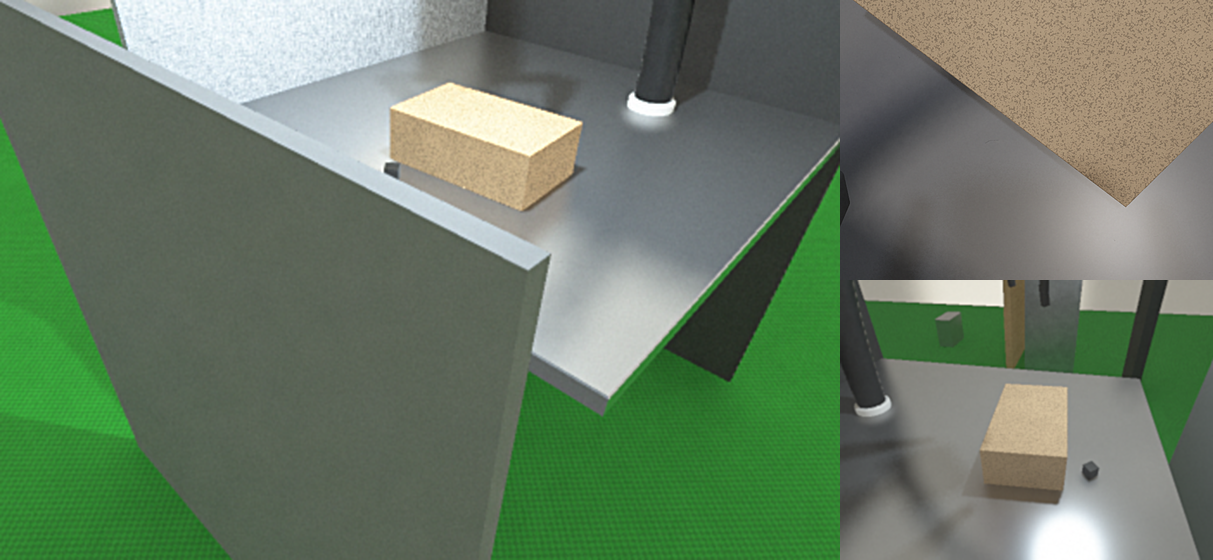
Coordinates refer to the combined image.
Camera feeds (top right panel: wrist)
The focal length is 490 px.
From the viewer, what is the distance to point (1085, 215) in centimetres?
49.5

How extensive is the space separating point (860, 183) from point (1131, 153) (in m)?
0.285

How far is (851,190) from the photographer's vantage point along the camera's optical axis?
50.8cm

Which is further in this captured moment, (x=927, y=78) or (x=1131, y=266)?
(x=1131, y=266)

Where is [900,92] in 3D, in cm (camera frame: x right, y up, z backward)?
(-12.0, 4.5, -46.5)

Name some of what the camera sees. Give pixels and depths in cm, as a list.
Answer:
- box (1092, 72): 35.2 cm

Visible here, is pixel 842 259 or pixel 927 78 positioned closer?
pixel 927 78

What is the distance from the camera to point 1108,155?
1.226ft

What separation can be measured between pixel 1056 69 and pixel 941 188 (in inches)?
8.11

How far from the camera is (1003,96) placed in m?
0.364

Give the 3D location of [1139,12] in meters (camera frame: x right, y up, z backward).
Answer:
(0.076, 0.086, -0.335)

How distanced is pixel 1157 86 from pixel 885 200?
0.995 ft

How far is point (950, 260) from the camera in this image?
52.8cm

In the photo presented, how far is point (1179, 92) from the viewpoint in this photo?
353mm

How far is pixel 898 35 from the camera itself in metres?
0.445

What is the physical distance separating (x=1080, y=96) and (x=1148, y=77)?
4.9cm

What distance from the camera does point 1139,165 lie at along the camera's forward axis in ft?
1.230

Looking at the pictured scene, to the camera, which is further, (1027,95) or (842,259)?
(842,259)
